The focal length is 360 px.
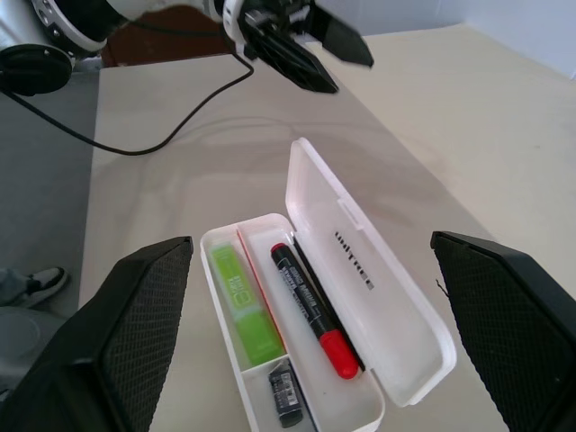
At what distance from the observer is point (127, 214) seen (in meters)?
0.379

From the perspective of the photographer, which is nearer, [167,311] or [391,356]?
[167,311]

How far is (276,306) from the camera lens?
0.308 m

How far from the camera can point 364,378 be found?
263 mm

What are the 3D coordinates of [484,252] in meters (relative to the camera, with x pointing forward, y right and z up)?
(0.078, 0.045, -0.009)

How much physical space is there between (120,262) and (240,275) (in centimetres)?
24.5

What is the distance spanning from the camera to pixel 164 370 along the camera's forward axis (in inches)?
3.06

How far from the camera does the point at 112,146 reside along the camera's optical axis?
17.80 inches

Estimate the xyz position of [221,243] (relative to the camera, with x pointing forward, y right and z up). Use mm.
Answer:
(345, -58, -29)

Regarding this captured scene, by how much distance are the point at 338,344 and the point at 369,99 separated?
1.264ft

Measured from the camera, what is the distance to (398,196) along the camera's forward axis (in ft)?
1.303

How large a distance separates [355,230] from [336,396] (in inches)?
4.82

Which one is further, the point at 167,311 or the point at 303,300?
the point at 303,300

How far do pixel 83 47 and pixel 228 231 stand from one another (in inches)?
8.39

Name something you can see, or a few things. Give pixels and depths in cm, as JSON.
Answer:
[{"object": "lime-green highlighter", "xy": [240, 301], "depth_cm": 30.2}, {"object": "red marker", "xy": [312, 310], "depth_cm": 28.6}]

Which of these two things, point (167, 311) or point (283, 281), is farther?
point (283, 281)

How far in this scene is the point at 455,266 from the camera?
0.090 metres

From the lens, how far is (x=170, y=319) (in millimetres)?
83
